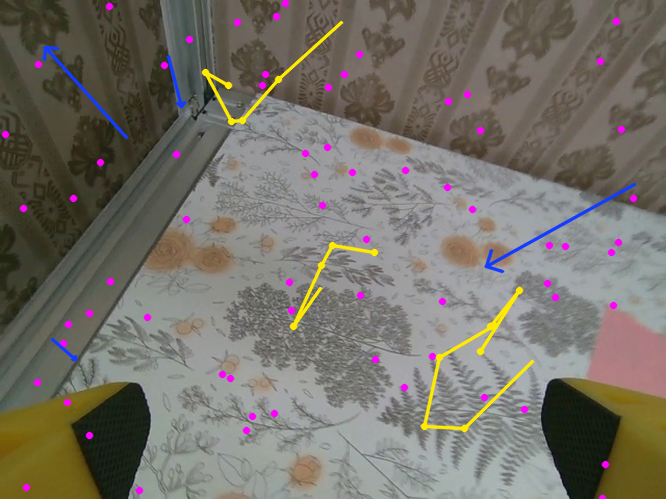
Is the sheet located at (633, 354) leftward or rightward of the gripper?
right
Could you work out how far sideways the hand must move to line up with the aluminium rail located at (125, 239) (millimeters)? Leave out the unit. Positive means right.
-192
